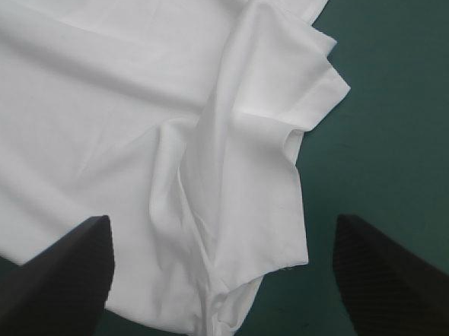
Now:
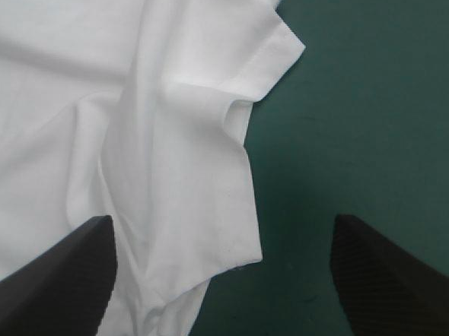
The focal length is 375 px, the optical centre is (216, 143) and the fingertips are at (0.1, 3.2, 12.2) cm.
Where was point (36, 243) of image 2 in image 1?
[122, 235]
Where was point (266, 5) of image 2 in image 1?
[319, 54]
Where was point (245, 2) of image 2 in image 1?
[302, 51]
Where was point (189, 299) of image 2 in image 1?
[245, 291]
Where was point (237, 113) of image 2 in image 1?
[292, 140]
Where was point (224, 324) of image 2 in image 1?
[274, 315]
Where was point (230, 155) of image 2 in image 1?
[284, 174]
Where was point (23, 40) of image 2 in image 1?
[117, 73]
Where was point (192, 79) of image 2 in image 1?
[256, 110]
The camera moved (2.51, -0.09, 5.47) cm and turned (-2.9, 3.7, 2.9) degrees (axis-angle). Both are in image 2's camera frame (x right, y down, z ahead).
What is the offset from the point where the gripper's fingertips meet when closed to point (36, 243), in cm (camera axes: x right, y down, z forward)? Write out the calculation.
Same point in image 1: (122, 235)
Lens distortion: small
Without the rotation = (122, 235) rotated by (2.9, -3.7, -2.9) degrees = (101, 222)
Parallax in x = 101 - 36 = 65 px
Pixels from centre = 101 - 216 = -115 px
Depth = (focal length · move right - pixels from centre · move ahead) / parallax = (375 · 2.51 - (-115) · 5.47) / 65 = (941.25 - (-629.05)) / 65 = 1570.3 / 65 = 24.2 cm
Right of the camera = (x - centre x) · depth / focal length = (36 - 216) · 24.2 / 375 = -11.6 cm
Down from the camera = (y - centre y) · depth / focal length = (243 - 143) · 24.2 / 375 = 6.5 cm
From the fingertips = (right, down, depth) - fingertips = (-11.6, 6.5, 24.2) - (0.1, 3.2, 12.2) = (-11.7, 3.3, 12.0) cm
Between the fingers? no
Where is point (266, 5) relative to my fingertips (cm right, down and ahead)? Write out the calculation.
Same point in image 1: (319, 54)
Lens distortion: small
Without the rotation = (319, 54) rotated by (2.9, -3.7, -2.9) degrees = (290, 31)
Parallax in y = 31 - 5 = 26 px
Pixels from centre = 31 - 143 = -112 px
Depth = (focal length · move down - pixels from centre · move ahead) / parallax = (375 · (-0.09) - (-112) · 5.47) / 26 = (-33.75 - (-612.64)) / 26 = 578.89 / 26 = 22.3 cm
Right of the camera = (x - centre x) · depth / focal length = (266 - 216) · 22.3 / 375 = 3.0 cm
Down from the camera = (y - centre y) · depth / focal length = (5 - 143) · 22.3 / 375 = -8.2 cm
From the fingertips = (right, down, depth) - fingertips = (3.0, -8.2, 22.3) - (0.1, 3.2, 12.2) = (2.9, -11.4, 10.1) cm
Between the fingers? no
